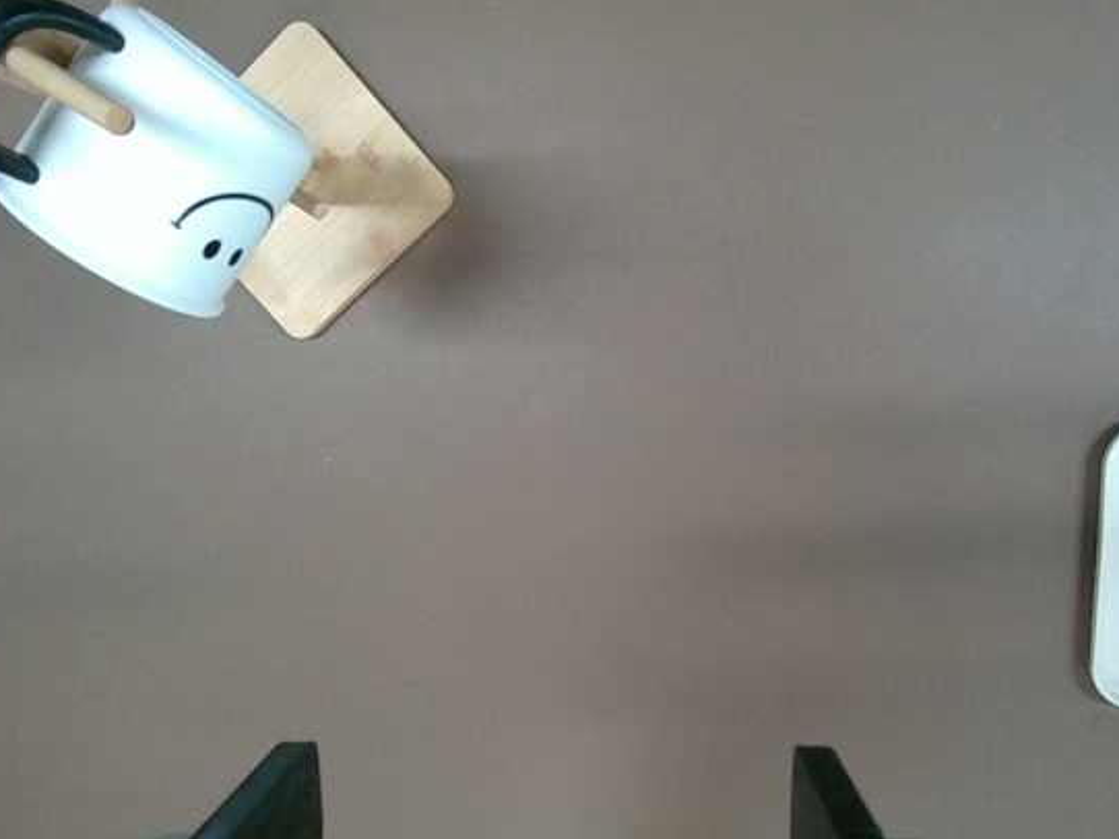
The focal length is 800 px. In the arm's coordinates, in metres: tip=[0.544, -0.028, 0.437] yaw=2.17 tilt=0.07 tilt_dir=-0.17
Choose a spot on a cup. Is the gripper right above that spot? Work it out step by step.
Cup: at (162, 207)
Going straight down, the gripper lands at: (624, 486)
Error right in the picture ≈ -0.165 m
Error up in the picture ≈ 0.150 m
Picture right, in the arm's axes = (cos(yaw), sin(yaw)) = (cos(2.17), sin(2.17)) = (-0.564, 0.826)
Picture up, in the arm's axes = (-sin(yaw), cos(yaw)) = (-0.826, -0.564)
Move = error right × picture right + error up × picture up = -0.165 × (-0.564, 0.826) + 0.150 × (-0.826, -0.564) = (-0.031, -0.221) m
Goal = tip + move = (0.544, -0.028) + (-0.031, -0.221) = (0.513, -0.249) m
Length of the move = √((-0.031)² + (-0.221)²) = 0.223 m
Lined up (within 0.02 m)? 0.223 ≥ 0.02, so no
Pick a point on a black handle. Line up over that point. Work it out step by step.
Black handle: at (7, 17)
Going straight down, the gripper lands at: (624, 486)
Error right in the picture ≈ -0.188 m
Error up in the picture ≈ 0.202 m
Picture right, in the arm's axes = (cos(yaw), sin(yaw)) = (cos(2.17), sin(2.17)) = (-0.564, 0.826)
Picture up, in the arm's axes = (-sin(yaw), cos(yaw)) = (-0.826, -0.564)
Move = error right × picture right + error up × picture up = -0.188 × (-0.564, 0.826) + 0.202 × (-0.826, -0.564) = (-0.061, -0.269) m
Goal = tip + move = (0.544, -0.028) + (-0.061, -0.269) = (0.483, -0.297) m
Length of the move = √((-0.061)² + (-0.269)²) = 0.276 m
Lined up to begin with (within 0.02 m)? 0.276 ≥ 0.02, so no
